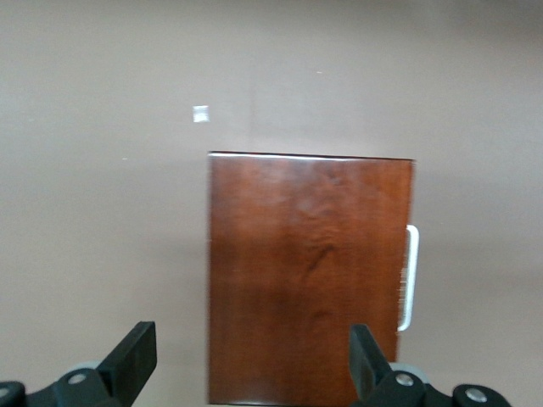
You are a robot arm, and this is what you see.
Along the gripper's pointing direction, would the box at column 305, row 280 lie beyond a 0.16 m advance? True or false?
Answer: true
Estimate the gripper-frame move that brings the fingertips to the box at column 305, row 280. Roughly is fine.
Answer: Go 0.05 m right, 0.06 m down and 0.26 m forward.
